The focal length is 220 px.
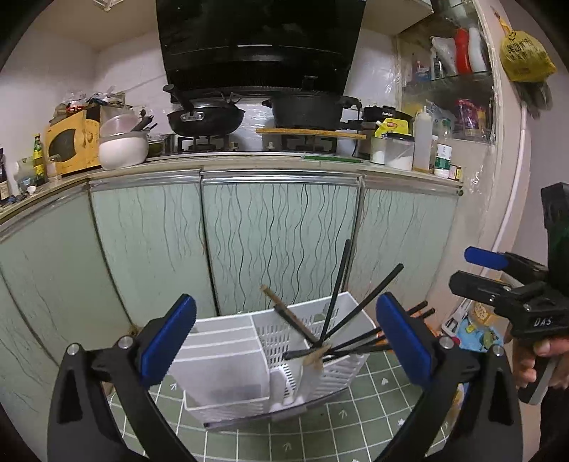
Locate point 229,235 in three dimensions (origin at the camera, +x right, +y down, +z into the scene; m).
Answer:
(-0.163, -0.004, 0.633)

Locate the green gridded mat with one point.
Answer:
(320, 430)

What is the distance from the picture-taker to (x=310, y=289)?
733mm

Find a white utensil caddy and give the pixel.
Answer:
[228,370]

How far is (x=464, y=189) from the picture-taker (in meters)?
0.592

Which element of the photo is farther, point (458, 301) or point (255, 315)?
point (458, 301)

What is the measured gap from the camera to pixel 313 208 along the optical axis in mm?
615

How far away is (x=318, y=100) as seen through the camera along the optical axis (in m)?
0.679

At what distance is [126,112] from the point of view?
768 millimetres

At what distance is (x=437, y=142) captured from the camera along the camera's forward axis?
0.635 m

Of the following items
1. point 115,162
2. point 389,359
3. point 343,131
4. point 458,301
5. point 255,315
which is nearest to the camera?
point 255,315

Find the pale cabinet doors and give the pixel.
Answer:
[277,242]

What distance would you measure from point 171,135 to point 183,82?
29.6 centimetres

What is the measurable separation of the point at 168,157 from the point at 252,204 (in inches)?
13.00

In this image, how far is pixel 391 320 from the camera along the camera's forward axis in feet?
0.295

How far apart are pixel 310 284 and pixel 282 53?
0.986 meters

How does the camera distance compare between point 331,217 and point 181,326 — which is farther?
point 331,217

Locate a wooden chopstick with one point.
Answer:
[292, 315]

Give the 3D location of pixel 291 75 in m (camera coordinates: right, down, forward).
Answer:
(0.030, -0.764, 0.833)

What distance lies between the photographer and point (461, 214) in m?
0.627

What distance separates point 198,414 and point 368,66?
1.486 m
